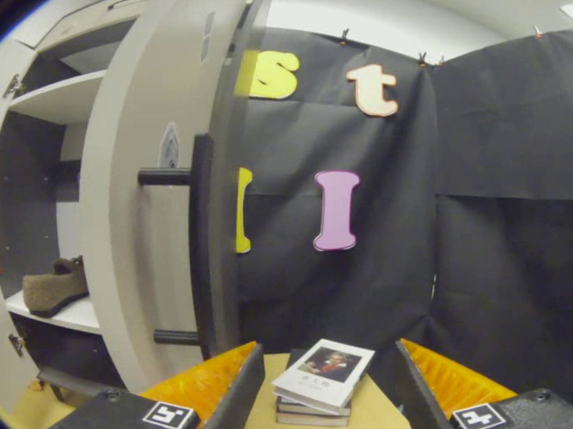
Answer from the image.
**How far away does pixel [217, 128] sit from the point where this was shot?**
Somewhere near 13.6 in.

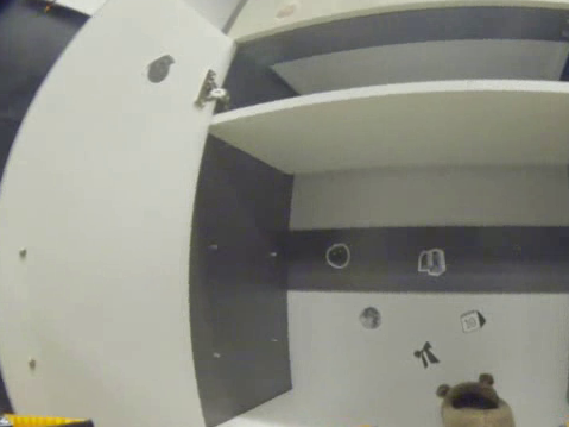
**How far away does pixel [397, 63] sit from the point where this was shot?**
Somewhere near 23.2 in.

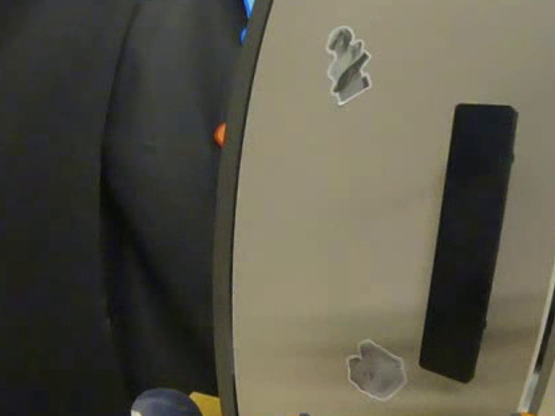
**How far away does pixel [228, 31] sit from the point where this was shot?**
Somewhere near 35.2 in.

